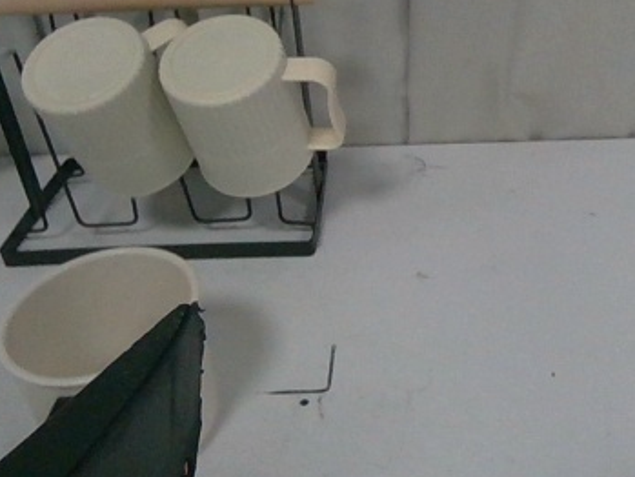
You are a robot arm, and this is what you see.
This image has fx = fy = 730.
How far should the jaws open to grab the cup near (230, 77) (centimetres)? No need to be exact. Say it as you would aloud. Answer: ten centimetres
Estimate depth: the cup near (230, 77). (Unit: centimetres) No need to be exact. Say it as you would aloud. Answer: forty-two centimetres
